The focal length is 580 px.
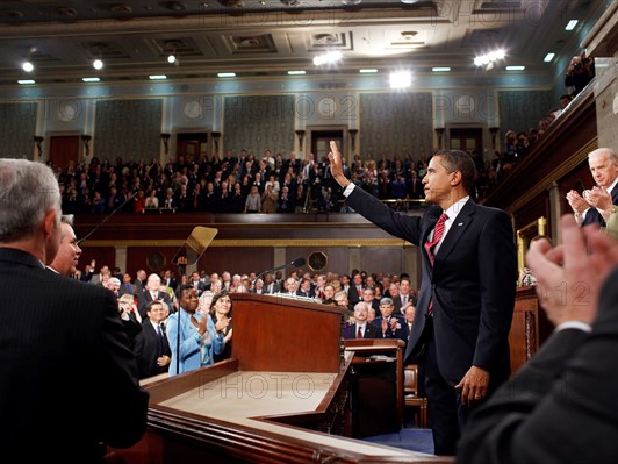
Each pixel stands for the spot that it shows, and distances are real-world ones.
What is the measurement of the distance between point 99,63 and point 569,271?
18.3 meters

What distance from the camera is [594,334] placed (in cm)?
64

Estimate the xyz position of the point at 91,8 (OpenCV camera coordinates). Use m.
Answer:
(-5.82, -5.96, 15.57)

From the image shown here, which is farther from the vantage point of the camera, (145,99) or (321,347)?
(145,99)

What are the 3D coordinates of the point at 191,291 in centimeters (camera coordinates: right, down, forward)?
(-113, 57, 557)

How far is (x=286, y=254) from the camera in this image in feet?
47.2

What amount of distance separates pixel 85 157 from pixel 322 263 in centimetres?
939

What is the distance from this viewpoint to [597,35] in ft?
17.3

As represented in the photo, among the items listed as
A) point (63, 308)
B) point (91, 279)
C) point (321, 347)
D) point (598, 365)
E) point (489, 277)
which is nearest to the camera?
point (598, 365)

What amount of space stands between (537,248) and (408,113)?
697 inches

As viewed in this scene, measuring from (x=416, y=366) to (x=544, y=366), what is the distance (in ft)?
19.0

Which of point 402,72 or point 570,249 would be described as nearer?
point 570,249

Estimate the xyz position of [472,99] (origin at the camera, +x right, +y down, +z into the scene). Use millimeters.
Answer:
(4982, -4043, 17705)

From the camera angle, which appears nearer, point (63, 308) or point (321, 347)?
point (63, 308)

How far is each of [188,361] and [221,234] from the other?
1011 cm

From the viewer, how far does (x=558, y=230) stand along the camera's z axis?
8.38m

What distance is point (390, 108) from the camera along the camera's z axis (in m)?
18.1

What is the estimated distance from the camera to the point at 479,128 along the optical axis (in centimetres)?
1759

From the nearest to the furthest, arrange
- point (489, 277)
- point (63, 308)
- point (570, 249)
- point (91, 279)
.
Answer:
1. point (570, 249)
2. point (63, 308)
3. point (489, 277)
4. point (91, 279)

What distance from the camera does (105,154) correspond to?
1910cm

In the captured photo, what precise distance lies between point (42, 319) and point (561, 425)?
1.06 metres

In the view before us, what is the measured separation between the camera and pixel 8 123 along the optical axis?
64.1 ft

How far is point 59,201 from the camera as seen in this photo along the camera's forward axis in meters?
1.48
